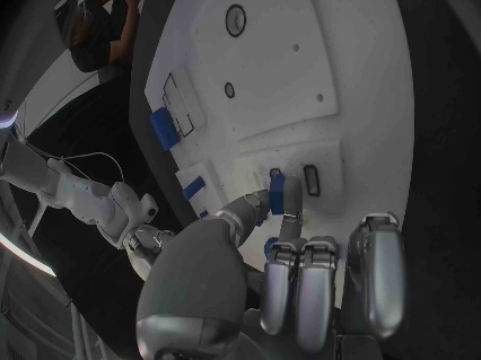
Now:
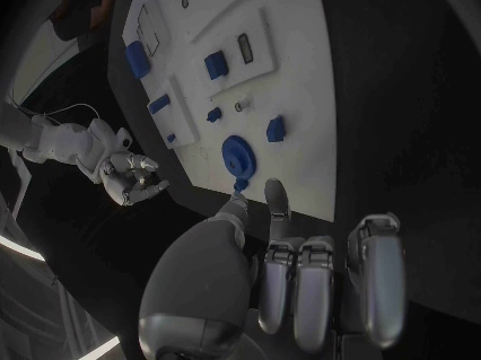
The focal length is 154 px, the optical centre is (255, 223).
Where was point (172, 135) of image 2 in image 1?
[204, 212]
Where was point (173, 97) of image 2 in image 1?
[208, 181]
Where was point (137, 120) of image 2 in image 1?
[161, 174]
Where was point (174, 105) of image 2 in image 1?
[209, 188]
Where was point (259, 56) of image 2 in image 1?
[328, 195]
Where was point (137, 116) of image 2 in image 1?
[161, 171]
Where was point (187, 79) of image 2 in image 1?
[227, 170]
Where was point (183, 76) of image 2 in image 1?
[222, 164]
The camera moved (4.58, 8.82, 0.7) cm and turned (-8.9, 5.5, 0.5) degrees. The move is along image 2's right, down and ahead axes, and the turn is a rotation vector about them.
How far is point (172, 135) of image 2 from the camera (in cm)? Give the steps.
Same point in image 1: (204, 212)
Lens distortion: too large to triangulate
Depth ≈ 27.8 cm
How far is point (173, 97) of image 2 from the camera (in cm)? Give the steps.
Same point in image 1: (208, 181)
Lens distortion: too large to triangulate
Depth ≈ 21.0 cm
